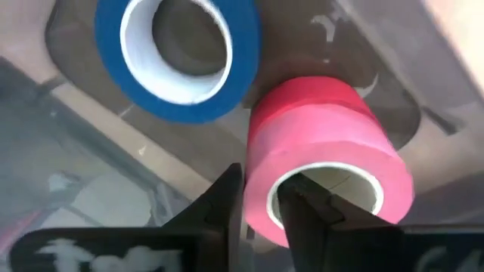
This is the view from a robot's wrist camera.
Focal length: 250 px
Shift needed to aim at the pink tape roll located at <320, 136>, excluding any forward motion?
Answer: Right 1.5 cm and up 2.8 cm
How much space is there between your fingertips and the blue roll located at <185, 98>?
Answer: 4.8 cm
